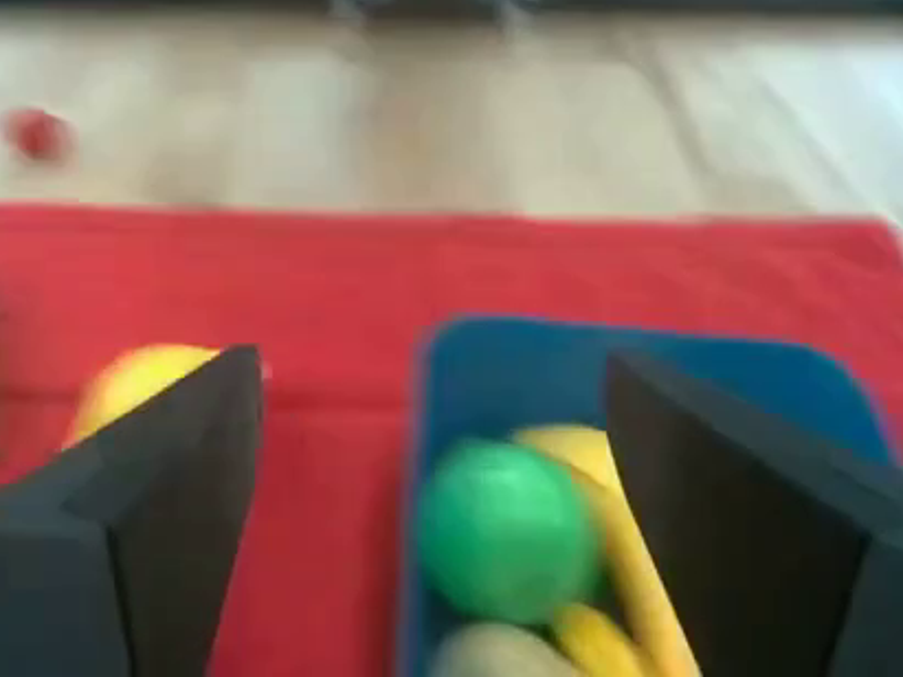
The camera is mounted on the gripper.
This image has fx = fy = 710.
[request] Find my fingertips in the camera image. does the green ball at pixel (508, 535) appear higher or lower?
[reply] lower
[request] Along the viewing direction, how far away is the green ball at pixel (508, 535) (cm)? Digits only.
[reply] 18.8
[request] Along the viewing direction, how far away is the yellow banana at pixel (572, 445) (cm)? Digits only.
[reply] 21.9
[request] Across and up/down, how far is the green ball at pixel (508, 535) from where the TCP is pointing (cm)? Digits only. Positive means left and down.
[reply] -2.9, 7.5
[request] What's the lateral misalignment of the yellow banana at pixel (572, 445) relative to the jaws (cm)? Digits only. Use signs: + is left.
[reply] -5.5
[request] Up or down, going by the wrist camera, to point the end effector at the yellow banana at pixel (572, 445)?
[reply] down
